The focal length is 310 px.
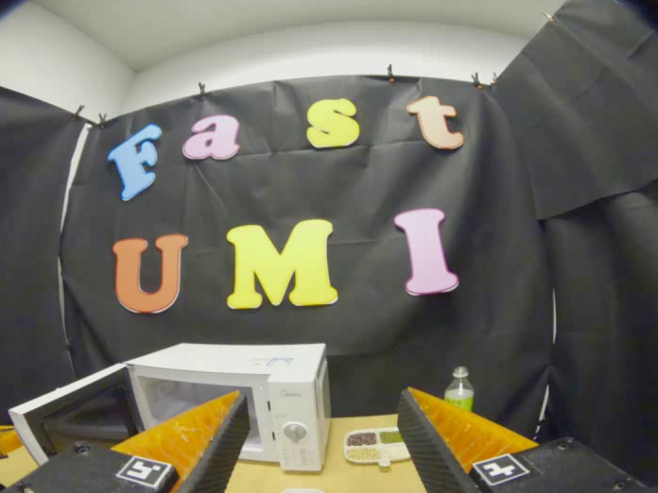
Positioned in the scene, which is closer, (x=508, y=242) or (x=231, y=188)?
(x=508, y=242)

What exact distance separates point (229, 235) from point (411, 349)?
72.6 cm

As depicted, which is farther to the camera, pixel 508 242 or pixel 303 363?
pixel 508 242

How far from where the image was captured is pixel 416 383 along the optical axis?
0.811 metres

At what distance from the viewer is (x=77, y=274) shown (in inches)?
34.43

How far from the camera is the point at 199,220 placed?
3.225ft

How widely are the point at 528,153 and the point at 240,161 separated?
104.8 cm

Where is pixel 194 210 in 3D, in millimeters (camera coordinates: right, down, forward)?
(-475, -156, 988)

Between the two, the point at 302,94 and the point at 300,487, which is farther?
the point at 302,94

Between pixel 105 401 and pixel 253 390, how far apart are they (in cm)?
31.9

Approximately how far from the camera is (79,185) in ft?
3.185

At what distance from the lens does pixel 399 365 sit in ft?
2.727

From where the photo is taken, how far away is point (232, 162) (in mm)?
1030

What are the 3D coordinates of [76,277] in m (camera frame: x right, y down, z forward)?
(-0.999, 0.107, 0.869)

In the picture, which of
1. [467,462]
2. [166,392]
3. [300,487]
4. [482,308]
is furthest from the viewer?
[482,308]

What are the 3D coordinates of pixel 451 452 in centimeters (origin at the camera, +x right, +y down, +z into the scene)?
(4.3, 7.7, 7.1)

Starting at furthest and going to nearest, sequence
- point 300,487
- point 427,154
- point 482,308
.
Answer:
point 427,154, point 482,308, point 300,487

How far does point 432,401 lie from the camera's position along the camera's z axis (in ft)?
0.377

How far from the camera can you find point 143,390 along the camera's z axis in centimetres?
48.8

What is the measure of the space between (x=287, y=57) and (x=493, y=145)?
141.7cm

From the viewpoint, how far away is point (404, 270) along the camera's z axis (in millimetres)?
896

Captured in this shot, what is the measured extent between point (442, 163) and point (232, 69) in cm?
157.2

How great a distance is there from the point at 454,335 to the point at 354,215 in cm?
53.3
